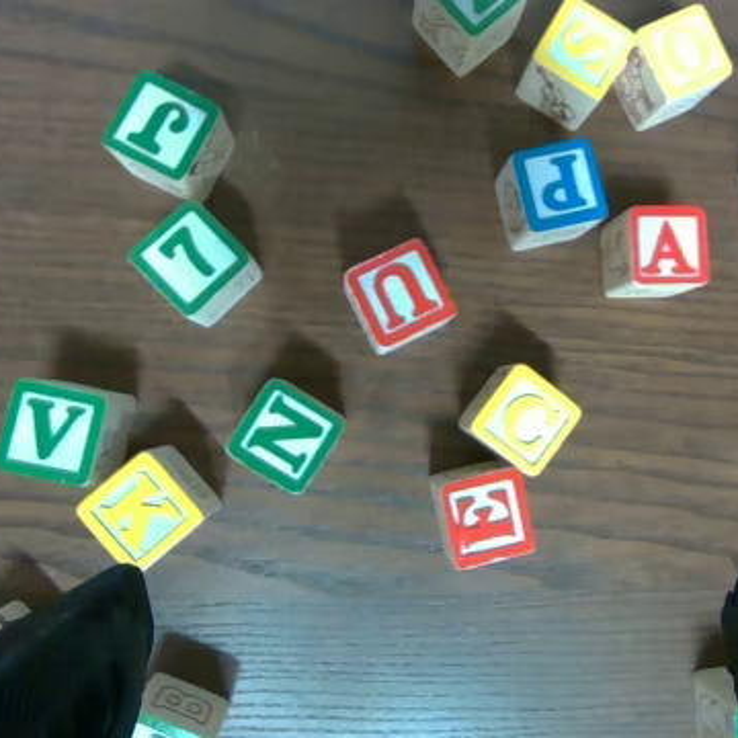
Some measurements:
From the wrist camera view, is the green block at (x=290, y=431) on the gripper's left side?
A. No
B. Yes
B. Yes
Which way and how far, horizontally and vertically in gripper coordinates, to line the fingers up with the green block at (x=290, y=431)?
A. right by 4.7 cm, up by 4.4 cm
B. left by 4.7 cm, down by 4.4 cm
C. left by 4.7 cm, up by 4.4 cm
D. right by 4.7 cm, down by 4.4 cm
B. left by 4.7 cm, down by 4.4 cm
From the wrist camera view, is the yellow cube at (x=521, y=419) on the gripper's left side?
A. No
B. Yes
A. No
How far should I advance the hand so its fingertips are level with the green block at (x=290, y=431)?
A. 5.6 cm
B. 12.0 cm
B. 12.0 cm
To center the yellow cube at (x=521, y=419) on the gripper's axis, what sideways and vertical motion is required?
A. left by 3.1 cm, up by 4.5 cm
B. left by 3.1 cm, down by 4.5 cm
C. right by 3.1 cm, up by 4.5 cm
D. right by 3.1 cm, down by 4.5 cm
D. right by 3.1 cm, down by 4.5 cm
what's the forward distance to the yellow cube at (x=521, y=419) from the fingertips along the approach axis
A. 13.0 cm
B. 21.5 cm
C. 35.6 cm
A. 13.0 cm
